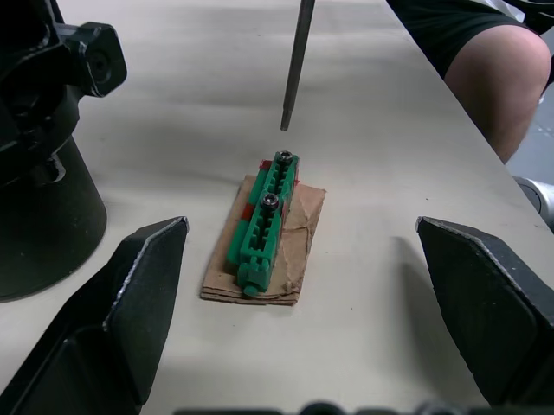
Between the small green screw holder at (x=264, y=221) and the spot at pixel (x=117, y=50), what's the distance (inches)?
2.2 inches

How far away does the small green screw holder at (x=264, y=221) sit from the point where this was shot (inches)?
3.9 inches

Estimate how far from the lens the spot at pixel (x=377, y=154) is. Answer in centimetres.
14.6 centimetres

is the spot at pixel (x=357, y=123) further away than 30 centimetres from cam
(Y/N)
N

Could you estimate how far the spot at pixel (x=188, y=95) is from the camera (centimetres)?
18.0 centimetres

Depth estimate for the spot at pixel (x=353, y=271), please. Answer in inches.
4.2 inches

